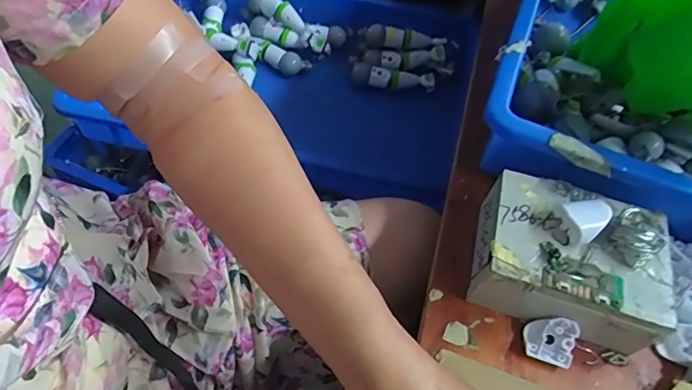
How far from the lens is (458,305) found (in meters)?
0.375

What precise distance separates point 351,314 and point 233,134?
0.120m

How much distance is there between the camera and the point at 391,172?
0.772 m

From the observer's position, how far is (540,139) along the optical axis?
382mm

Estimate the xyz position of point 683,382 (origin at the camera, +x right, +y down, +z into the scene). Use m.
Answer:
(0.222, 0.124, 0.343)

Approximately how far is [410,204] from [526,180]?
0.375 feet

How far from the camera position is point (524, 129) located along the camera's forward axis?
38.1 centimetres

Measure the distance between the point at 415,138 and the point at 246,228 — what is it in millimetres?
531

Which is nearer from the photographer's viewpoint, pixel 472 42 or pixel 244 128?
pixel 244 128

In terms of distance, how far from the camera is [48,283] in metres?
0.252

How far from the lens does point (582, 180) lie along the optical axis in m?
0.389

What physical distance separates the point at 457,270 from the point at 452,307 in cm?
3.2

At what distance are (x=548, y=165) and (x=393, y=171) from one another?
391 mm

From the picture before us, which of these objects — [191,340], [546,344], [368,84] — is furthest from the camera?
[368,84]

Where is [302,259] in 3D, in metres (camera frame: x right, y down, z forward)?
(-0.024, 0.035, 0.267)

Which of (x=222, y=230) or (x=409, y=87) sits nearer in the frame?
(x=222, y=230)

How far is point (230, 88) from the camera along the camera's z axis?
290mm

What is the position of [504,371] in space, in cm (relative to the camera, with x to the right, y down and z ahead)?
(10.8, 12.2, 34.9)

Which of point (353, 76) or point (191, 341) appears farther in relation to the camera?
point (353, 76)

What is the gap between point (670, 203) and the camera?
1.243 ft

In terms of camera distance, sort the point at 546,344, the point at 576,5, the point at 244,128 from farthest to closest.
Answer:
1. the point at 576,5
2. the point at 546,344
3. the point at 244,128

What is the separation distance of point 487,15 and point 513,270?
39.0 centimetres

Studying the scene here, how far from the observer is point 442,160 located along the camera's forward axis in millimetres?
742
